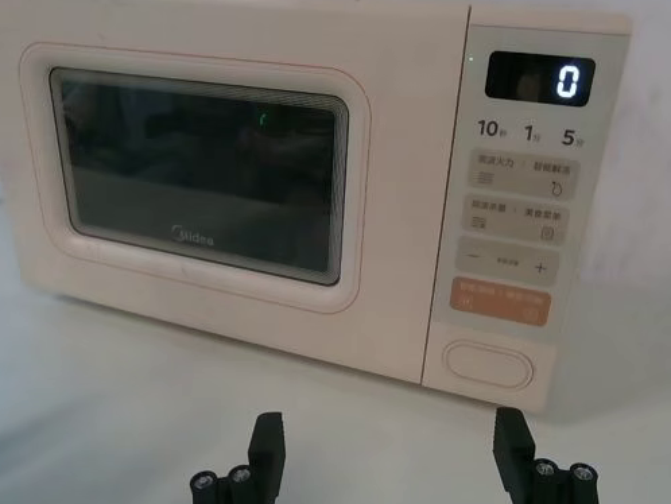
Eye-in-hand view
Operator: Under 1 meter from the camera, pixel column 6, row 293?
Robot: yep
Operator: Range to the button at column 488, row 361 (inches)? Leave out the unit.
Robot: 13.1
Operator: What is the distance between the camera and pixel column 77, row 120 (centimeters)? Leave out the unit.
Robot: 38.6
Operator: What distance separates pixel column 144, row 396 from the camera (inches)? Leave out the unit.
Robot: 14.1
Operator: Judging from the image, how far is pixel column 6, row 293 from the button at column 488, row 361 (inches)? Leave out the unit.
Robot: 16.3
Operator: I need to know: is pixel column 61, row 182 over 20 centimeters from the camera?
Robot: yep
